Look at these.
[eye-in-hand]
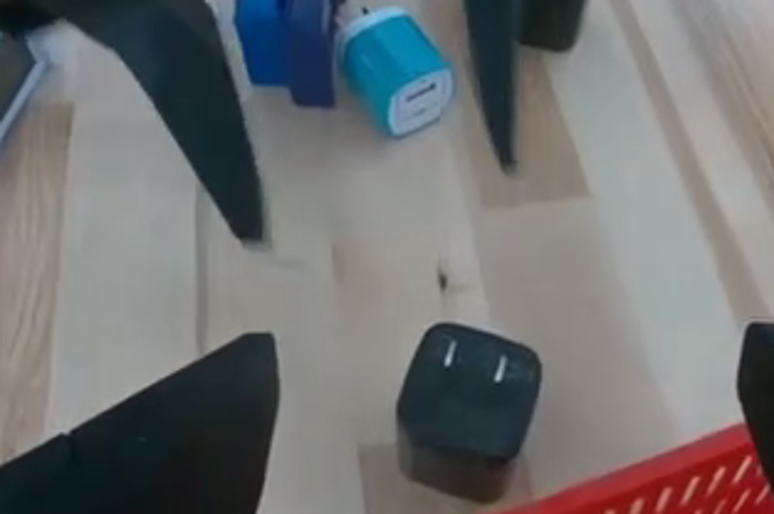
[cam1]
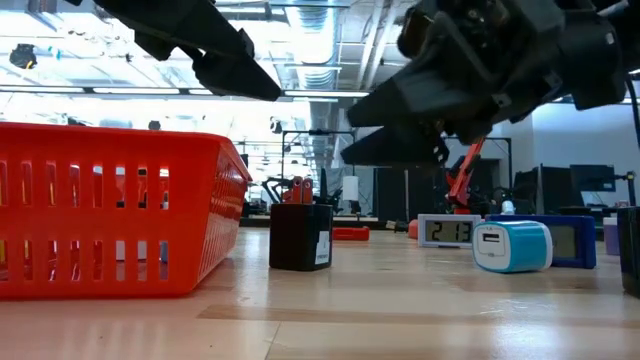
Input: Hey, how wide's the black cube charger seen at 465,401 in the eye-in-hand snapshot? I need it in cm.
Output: 3.2
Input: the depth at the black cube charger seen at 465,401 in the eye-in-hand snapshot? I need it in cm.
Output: 19.4
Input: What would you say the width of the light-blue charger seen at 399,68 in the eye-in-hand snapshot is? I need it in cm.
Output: 3.3
